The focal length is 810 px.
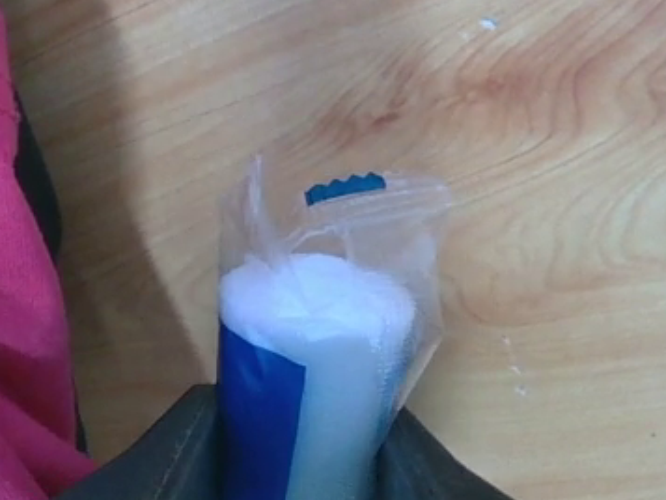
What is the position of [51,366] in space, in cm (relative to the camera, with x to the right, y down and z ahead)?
(-4.4, 1.8, 12.2)

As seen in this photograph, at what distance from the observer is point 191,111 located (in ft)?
0.46

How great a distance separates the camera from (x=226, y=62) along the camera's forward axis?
0.451 feet

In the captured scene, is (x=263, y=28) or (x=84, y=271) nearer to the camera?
(x=263, y=28)

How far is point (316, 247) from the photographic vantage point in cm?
12.6

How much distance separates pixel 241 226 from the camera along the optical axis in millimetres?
134

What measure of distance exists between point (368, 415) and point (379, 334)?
14 mm

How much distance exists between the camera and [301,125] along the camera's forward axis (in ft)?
0.45

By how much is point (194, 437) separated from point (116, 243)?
0.184 feet

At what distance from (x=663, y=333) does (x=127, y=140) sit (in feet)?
0.32

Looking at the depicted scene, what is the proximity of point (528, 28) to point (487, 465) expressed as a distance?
77mm

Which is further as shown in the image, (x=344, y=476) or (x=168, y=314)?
(x=168, y=314)

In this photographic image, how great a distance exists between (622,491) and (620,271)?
0.04 m

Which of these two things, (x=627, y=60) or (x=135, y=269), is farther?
(x=135, y=269)

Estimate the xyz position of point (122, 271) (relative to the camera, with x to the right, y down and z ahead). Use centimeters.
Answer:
(-4.1, 0.4, 15.5)

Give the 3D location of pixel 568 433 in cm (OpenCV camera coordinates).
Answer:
(4.2, 3.3, 14.3)

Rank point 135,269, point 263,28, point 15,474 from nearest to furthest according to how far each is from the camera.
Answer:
point 15,474
point 263,28
point 135,269

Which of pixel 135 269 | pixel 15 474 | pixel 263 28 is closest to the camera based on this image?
pixel 15 474

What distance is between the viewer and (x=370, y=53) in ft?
0.43

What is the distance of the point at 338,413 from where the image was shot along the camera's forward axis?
118mm

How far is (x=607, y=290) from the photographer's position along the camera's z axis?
0.438 ft

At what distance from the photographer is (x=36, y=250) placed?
12.0 centimetres

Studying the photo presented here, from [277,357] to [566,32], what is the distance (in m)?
0.06
